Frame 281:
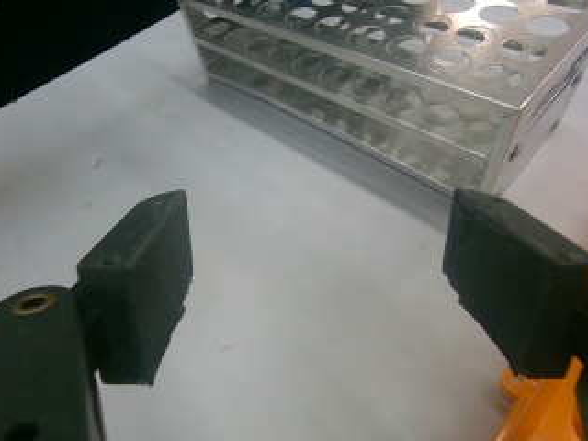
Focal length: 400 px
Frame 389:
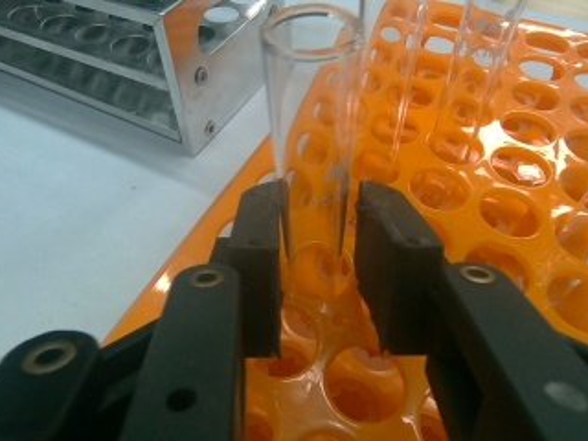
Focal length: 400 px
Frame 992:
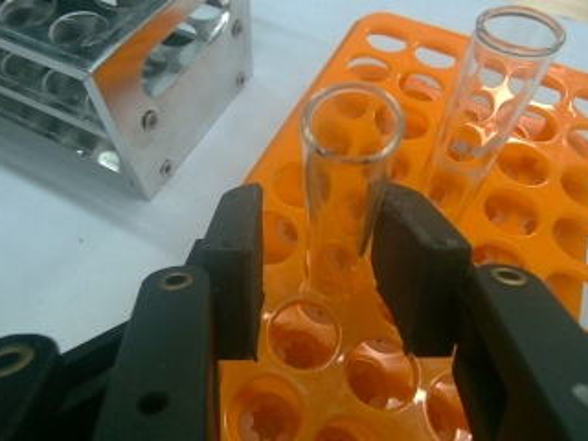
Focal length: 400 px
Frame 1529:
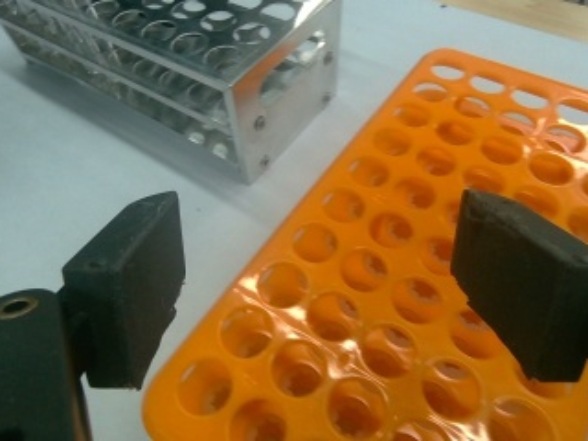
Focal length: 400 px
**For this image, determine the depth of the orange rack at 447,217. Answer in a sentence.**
Along the camera's viewing axis, the orange rack at 447,217 is 16.8 cm out.

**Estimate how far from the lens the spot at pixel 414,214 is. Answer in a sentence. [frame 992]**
The spot at pixel 414,214 sits 8.2 cm from the camera.

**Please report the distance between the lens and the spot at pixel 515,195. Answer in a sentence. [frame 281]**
The camera is separated from the spot at pixel 515,195 by 22.2 cm.

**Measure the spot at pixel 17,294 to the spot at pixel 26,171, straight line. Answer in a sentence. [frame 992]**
A straight line from the spot at pixel 17,294 to the spot at pixel 26,171 would be 6.5 cm long.

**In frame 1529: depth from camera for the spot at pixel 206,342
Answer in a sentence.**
The spot at pixel 206,342 appears at a camera distance of 14.1 cm.

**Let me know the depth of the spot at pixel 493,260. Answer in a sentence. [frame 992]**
From where the picture was taken, the spot at pixel 493,260 is about 12.8 cm away.

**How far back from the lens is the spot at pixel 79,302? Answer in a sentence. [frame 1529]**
Looking through the camera, the spot at pixel 79,302 is about 6.9 cm away.

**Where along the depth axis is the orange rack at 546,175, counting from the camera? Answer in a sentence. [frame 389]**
The range from the camera to the orange rack at 546,175 is 13.6 cm.

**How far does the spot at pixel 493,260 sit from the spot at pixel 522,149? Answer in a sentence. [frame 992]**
Measured in 3D, the distance from the spot at pixel 522,149 to the spot at pixel 493,260 is 4.8 cm.

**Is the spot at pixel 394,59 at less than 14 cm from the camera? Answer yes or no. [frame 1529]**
no

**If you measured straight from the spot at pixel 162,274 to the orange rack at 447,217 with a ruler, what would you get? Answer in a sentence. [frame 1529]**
A string stretched from the spot at pixel 162,274 to the orange rack at 447,217 would measure 12.4 cm.

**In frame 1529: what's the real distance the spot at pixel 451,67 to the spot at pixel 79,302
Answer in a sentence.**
The distance separating the spot at pixel 451,67 and the spot at pixel 79,302 is roughly 22.9 cm.

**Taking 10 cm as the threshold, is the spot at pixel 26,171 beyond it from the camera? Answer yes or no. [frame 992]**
yes

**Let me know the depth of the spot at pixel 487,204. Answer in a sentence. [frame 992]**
The spot at pixel 487,204 has a depth from the camera of 13.7 cm.

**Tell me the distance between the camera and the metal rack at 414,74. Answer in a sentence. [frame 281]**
The metal rack at 414,74 has a depth from the camera of 18.3 cm.

